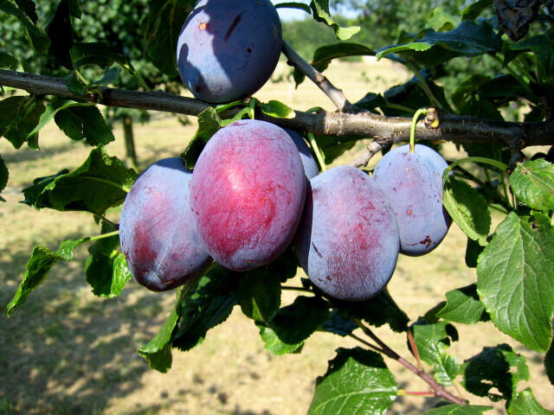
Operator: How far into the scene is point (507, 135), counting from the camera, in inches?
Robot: Approximately 12.7 inches
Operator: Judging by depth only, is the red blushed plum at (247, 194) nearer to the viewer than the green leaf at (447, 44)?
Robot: Yep
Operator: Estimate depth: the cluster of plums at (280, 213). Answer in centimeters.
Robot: Approximately 27.1 centimeters
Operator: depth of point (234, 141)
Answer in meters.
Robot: Approximately 0.272 meters
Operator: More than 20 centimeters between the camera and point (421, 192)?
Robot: Yep
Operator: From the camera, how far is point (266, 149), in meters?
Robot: Approximately 0.272 meters
